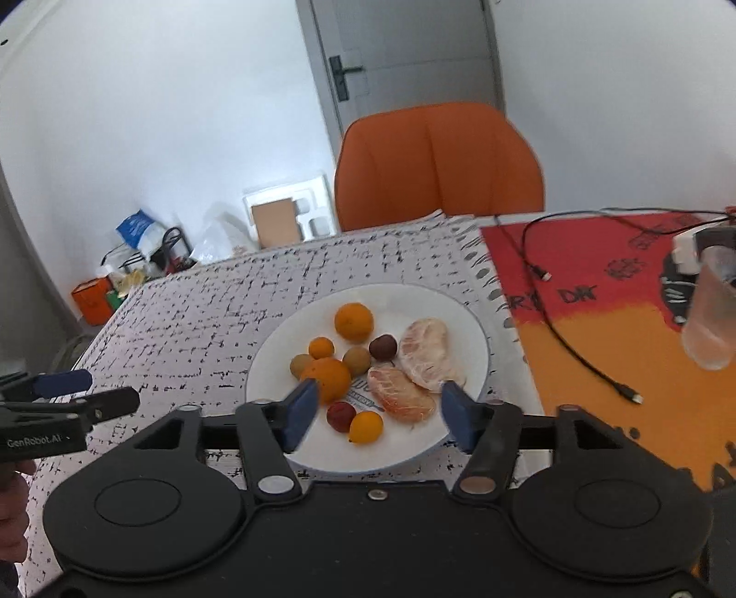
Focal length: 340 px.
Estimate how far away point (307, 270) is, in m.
0.478
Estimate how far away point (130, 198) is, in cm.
166.0
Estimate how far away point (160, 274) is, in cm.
175.3
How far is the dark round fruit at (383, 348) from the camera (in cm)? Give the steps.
Actual span: about 2.5 cm
Edges: (371, 355), (396, 342)
Apparent span = sqrt((396 - 371)^2 + (355 - 342)^2) = 28 px
Depth = focal length * actual span / apparent span = 340 * 2.5 / 28 = 30.4 cm
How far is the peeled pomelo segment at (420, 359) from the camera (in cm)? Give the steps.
Actual span: about 4.2 cm
Edges: (402, 367), (448, 349)
Apparent span = sqrt((448 - 402)^2 + (367 - 349)^2) = 49 px
Depth = focal length * actual span / apparent span = 340 * 4.2 / 49 = 29.1 cm
